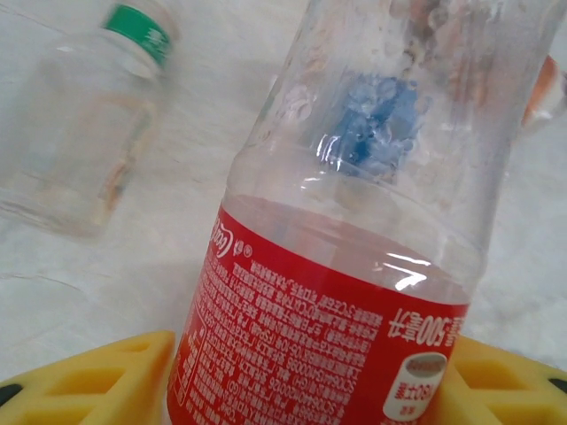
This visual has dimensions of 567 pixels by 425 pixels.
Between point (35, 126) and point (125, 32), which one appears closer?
point (125, 32)

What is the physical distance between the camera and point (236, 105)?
25.0 centimetres

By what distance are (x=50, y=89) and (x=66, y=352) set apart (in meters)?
0.168

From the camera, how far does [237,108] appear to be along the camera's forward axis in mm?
250

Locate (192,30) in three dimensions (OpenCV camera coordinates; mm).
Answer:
(-63, -135, 255)

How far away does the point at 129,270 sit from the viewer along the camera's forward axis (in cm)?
21.7

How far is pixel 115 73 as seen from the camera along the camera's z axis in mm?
238

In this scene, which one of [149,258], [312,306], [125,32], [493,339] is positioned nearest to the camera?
[312,306]

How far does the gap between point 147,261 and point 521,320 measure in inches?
10.79

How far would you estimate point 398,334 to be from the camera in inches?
2.22

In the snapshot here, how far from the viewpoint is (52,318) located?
204 millimetres

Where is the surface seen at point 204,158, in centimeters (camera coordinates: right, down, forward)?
(-5.1, -3.8, 23.9)

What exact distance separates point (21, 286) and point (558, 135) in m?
0.423

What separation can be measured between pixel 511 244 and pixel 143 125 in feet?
0.951

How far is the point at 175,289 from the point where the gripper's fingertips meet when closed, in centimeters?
14.4

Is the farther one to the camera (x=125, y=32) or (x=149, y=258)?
(x=149, y=258)

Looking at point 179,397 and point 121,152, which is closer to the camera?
point 179,397

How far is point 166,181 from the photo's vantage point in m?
0.231

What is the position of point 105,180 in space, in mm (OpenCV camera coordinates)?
(-112, -22, 224)

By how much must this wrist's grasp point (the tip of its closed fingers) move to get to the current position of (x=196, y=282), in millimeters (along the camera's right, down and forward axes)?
(-53, 9, 130)

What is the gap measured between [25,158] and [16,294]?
84 mm

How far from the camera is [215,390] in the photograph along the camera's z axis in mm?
62

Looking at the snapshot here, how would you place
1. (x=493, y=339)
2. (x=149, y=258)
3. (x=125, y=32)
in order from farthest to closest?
(x=493, y=339)
(x=149, y=258)
(x=125, y=32)

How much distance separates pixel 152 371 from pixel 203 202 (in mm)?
171

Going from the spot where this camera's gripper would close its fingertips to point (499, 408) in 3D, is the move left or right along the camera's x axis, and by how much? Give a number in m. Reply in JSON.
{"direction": "right", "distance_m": 0.036}

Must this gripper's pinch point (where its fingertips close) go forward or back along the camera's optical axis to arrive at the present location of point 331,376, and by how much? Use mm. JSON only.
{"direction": "back", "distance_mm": 37}

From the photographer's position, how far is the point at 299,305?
0.057m
